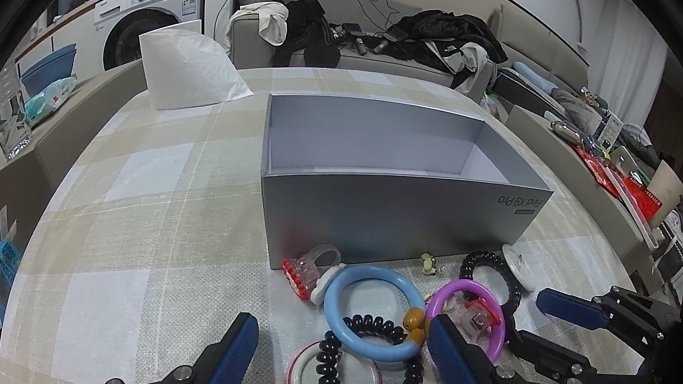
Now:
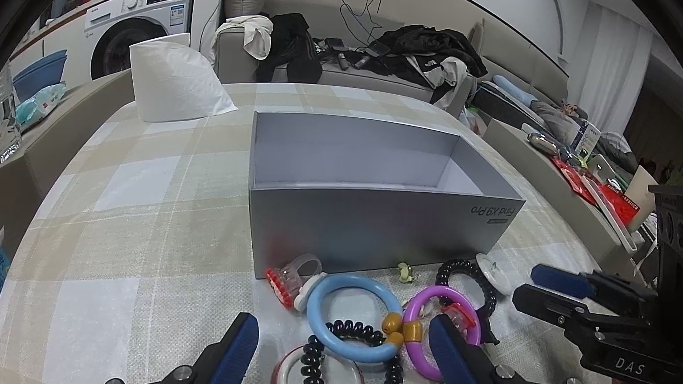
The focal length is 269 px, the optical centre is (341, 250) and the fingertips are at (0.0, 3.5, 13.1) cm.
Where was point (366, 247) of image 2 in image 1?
[387, 237]
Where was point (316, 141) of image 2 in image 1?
[334, 124]
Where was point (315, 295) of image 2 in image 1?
[333, 288]
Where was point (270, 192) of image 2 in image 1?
[285, 177]
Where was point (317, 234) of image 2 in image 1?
[336, 222]
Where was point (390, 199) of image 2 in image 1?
[412, 187]
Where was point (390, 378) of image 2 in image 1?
[409, 377]
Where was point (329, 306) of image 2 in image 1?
[347, 299]
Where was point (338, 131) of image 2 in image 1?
[357, 114]
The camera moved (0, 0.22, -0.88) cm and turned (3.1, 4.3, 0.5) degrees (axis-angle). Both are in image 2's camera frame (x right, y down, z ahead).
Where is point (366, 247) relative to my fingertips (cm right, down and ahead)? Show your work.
Match in image 1: (387, 237)
Lens distortion: small
Without the rotation = (387, 237) rotated by (-3.1, -4.3, -0.5) degrees = (366, 251)
Disparity in y = 251 - 247 = 4 px, too small to triangulate
Estimated depth: about 15.6 cm
Right of the camera = (x - centre x) * depth / focal length = (366 - 341) * 15.6 / 269 = 1.4 cm
Down from the camera = (y - centre y) * depth / focal length = (247 - 250) * 15.6 / 269 = -0.2 cm
Offset = (right, down, depth) - fingertips = (1.4, -0.2, 15.6) - (0.0, 3.5, 13.1) = (1.4, -3.7, 2.5) cm
Would the fingertips close on that exact spot? no
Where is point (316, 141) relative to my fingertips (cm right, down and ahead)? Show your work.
Match in image 1: (334, 124)
Lens distortion: small
Without the rotation = (334, 124) rotated by (-3.1, -4.3, -0.5) degrees = (313, 141)
Disparity in x = 313 - 316 = -3 px, too small to triangulate
Estimated depth: about 19.5 cm
Right of the camera: about -2.0 cm
Down from the camera: about -8.5 cm
Offset = (right, down, depth) - fingertips = (-2.0, -8.5, 19.5) - (0.0, 3.5, 13.1) = (-2.0, -12.0, 6.4) cm
Would the fingertips close on that exact spot? no
